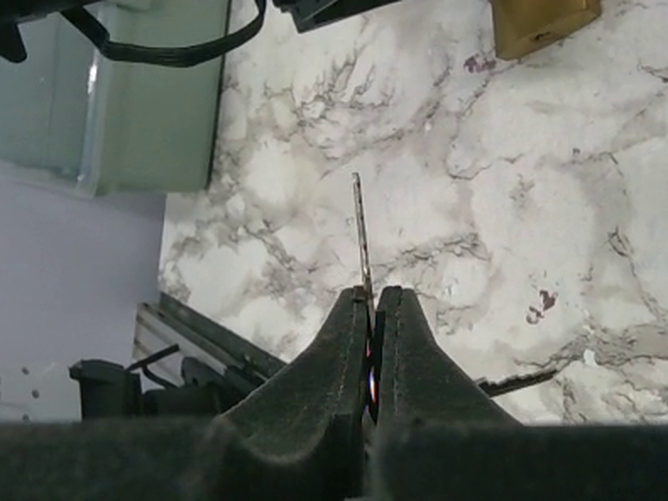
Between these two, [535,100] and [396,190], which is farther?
[396,190]

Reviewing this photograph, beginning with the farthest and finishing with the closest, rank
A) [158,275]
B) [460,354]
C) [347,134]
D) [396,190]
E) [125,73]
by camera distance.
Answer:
[158,275] → [125,73] → [347,134] → [396,190] → [460,354]

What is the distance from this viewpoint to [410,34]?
39.8 cm

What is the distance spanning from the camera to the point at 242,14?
633 millimetres

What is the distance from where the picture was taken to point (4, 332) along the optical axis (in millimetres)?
797

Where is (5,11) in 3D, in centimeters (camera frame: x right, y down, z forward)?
(-9.7, -7.1, 20.3)

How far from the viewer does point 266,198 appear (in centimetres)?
56.4

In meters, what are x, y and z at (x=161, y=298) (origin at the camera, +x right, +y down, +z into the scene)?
(-0.196, 0.054, 0.794)

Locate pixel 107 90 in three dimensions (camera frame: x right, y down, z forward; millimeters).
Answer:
(-194, -138, 589)

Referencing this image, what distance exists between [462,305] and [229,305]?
0.316m

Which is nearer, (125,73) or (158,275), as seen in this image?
(125,73)

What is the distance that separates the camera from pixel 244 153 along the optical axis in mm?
609

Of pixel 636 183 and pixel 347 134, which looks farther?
pixel 347 134

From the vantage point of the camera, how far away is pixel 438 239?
1.201 ft

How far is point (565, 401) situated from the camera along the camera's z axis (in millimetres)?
286

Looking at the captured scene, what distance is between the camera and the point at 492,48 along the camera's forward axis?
334 millimetres

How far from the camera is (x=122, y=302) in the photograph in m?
0.855

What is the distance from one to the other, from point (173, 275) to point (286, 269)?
0.277 meters

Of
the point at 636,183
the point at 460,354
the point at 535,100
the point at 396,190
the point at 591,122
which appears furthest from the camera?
the point at 396,190

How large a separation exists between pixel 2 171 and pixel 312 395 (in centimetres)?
58.5

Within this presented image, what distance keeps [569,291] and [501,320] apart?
4.5 cm

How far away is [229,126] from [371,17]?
241 mm

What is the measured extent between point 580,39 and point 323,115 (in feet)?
0.762
